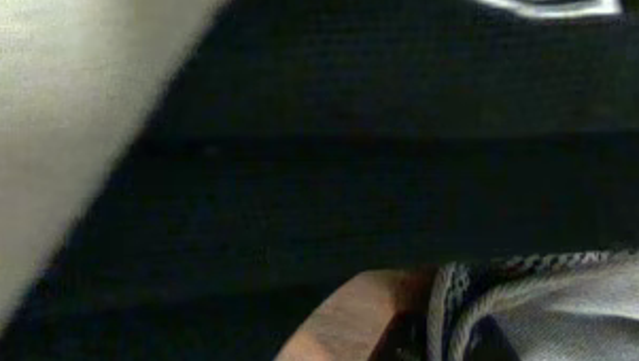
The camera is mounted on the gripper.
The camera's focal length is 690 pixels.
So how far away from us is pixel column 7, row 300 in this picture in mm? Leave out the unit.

49

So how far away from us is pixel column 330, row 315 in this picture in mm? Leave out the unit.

96

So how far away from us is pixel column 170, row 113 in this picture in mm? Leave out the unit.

53

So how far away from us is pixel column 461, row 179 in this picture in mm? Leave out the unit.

62

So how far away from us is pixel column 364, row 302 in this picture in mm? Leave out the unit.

95

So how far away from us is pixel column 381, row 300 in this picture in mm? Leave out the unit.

96

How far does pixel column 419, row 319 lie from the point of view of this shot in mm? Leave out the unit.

94

